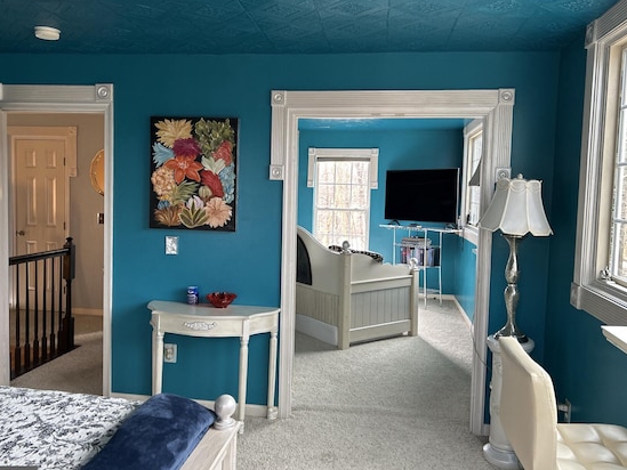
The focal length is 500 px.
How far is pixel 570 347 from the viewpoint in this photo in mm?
2619

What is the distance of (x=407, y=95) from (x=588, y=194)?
1147 millimetres

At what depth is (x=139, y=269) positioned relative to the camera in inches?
130

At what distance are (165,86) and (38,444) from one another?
2.26 m

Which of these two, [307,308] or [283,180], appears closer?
[283,180]

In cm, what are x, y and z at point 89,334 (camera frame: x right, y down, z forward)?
(-220, 98, 496)

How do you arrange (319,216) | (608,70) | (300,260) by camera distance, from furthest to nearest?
1. (319,216)
2. (300,260)
3. (608,70)

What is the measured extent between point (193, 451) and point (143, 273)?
180 cm

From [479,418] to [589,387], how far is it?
836 mm

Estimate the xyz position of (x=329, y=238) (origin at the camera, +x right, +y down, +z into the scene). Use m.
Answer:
(0.23, 0.05, 7.18)

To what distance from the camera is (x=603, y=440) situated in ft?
6.20

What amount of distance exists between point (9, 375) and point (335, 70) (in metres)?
3.04

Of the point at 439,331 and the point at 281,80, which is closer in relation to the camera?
the point at 281,80

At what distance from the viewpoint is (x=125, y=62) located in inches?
125

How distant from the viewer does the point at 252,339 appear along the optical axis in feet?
10.6

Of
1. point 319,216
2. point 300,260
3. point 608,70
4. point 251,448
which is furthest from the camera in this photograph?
point 319,216

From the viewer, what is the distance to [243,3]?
88.9 inches

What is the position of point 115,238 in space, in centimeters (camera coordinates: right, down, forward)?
(-129, 2, 329)

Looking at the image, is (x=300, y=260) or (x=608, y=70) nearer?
(x=608, y=70)

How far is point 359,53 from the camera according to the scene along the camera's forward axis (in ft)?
9.84

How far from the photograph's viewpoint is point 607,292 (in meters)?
2.24

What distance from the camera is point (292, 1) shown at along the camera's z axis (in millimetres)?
2210

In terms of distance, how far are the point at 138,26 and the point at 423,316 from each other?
175 inches
